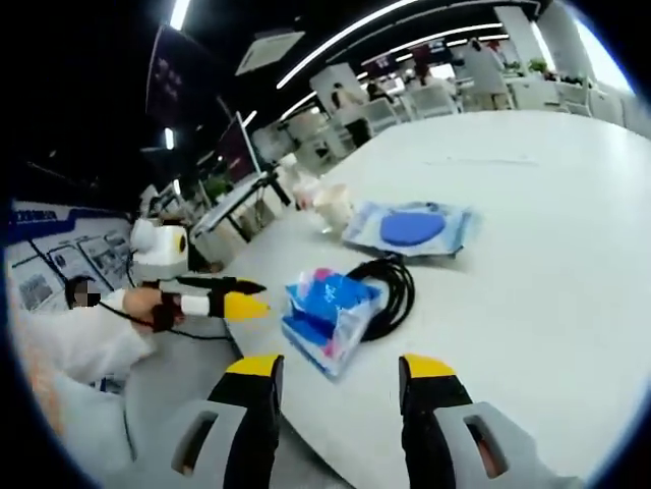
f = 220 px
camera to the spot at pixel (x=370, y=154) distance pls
The camera is separated from the spot at pixel (x=370, y=154) by 0.760 metres.
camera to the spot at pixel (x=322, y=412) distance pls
The camera is separated from the spot at pixel (x=322, y=412) by 0.177 metres.
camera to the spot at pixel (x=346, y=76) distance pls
The camera is separated from the spot at pixel (x=346, y=76) by 3.660 metres.
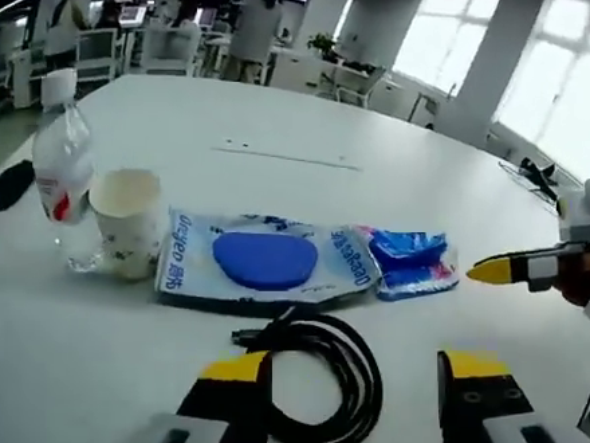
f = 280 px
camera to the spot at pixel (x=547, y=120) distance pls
The camera is separated from the spot at pixel (x=547, y=120) by 1.596 metres.
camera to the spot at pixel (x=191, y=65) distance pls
The camera is separated from the spot at pixel (x=191, y=65) by 2.131 metres.
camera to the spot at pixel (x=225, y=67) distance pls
The camera is separated from the spot at pixel (x=225, y=67) by 2.577 metres.
